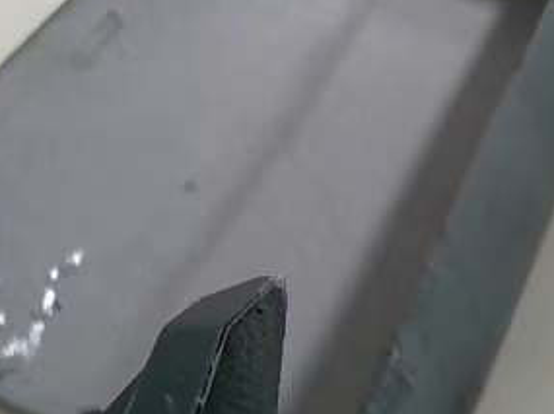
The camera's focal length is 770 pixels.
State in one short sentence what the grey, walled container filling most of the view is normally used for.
It is normally used for holding or storing things.
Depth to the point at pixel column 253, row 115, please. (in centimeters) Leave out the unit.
18.7
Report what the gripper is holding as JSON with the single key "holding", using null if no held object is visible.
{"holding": null}
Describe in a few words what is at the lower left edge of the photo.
something shiny with bright white glints
